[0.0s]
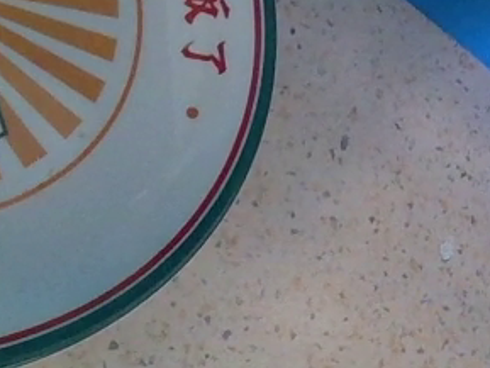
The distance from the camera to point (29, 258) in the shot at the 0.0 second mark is 6.6 in.
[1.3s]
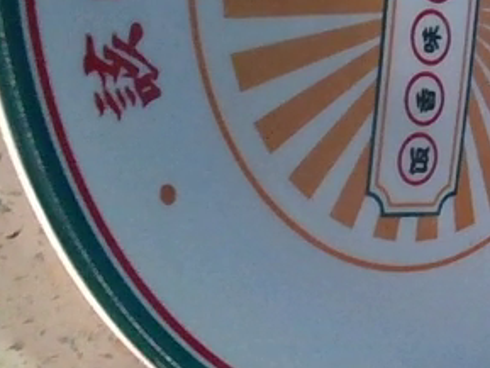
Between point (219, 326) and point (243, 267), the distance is 0.5 in.
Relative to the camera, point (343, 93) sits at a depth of 5.0 in.
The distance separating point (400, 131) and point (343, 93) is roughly 0.7 in.
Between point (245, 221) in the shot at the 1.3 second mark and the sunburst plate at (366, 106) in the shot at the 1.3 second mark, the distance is 1.4 in.
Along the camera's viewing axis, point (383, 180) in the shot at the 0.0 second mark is 9.3 in out.
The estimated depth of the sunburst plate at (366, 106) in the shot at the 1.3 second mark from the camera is 5.1 in.
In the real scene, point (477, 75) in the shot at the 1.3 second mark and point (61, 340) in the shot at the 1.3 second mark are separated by 4.0 in, point to point.
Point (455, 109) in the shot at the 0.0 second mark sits 10.2 in from the camera.
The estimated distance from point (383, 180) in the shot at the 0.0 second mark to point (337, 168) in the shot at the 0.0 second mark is 0.8 in.
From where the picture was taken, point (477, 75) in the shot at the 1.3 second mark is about 5.6 in away.
